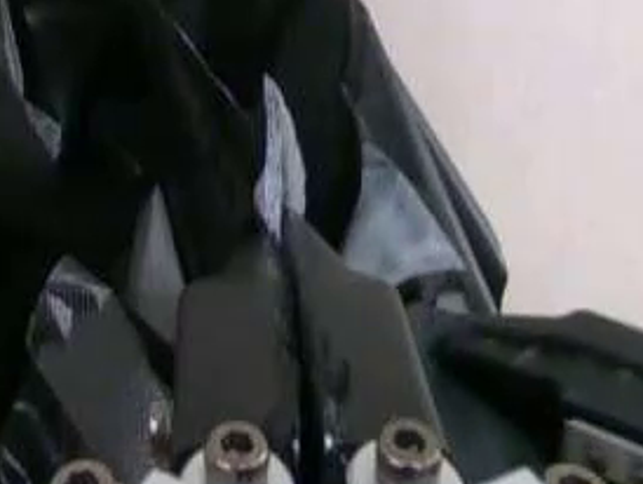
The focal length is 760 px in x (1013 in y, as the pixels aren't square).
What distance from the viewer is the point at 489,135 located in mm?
461

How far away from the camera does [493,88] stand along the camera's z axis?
1.484ft

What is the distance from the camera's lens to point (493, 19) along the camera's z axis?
43.9cm

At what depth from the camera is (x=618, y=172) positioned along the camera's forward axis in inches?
21.34

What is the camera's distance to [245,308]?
114 millimetres

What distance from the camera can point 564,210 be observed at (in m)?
0.520

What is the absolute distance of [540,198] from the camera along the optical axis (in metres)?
0.504

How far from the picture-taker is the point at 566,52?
48.0 centimetres
